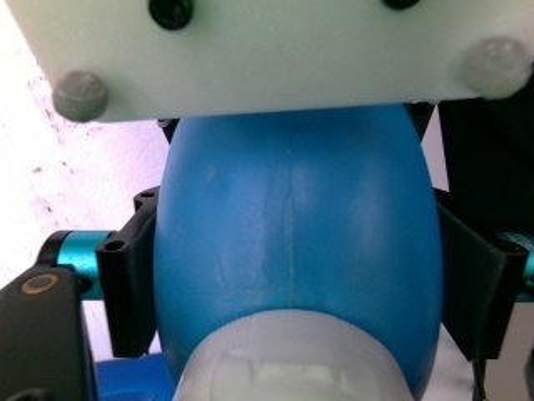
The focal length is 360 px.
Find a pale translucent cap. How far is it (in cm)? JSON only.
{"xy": [281, 355], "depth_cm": 5.5}
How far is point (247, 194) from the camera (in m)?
0.069
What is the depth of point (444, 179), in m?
0.251
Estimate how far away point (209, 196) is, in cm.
7.1
